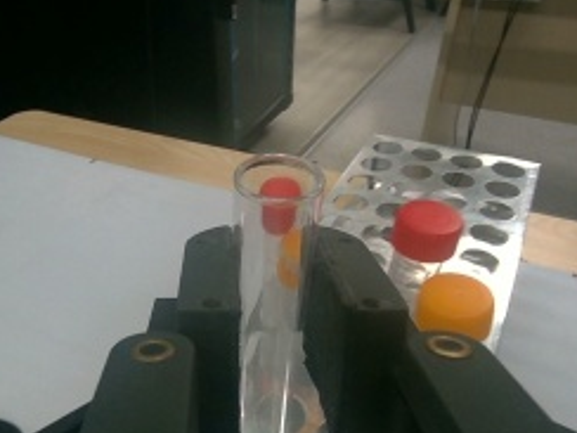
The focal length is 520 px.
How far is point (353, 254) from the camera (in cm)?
9.5
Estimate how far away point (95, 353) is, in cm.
30.2
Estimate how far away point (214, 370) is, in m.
0.081
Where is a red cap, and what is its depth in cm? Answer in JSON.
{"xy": [426, 233], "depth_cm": 20.0}
